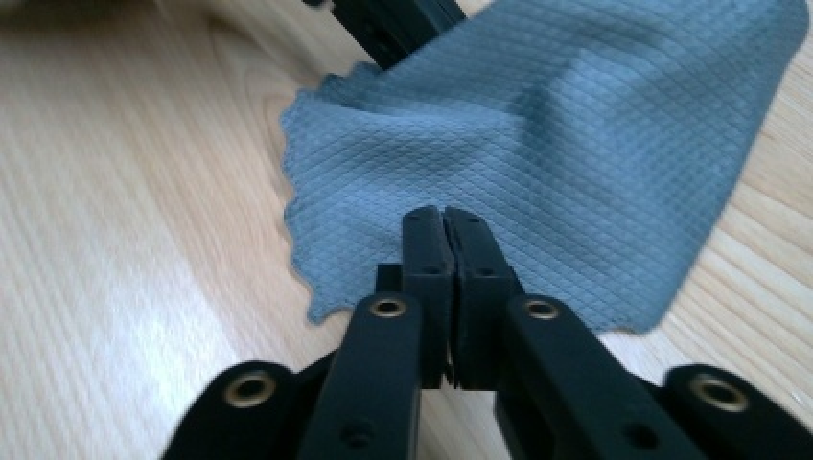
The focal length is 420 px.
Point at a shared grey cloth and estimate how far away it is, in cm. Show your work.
Pixel: (566, 121)
Endpoints: (284, 165), (741, 165)
Size in pixels = 741 - 284 = 457 px
Actual size ~ 13.8 cm
Depth = focal length * actual size / size in pixels = 420 * 13.8 / 457 = 12.7 cm
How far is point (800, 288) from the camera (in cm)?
11.6
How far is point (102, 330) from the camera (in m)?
0.10
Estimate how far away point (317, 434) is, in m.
0.04
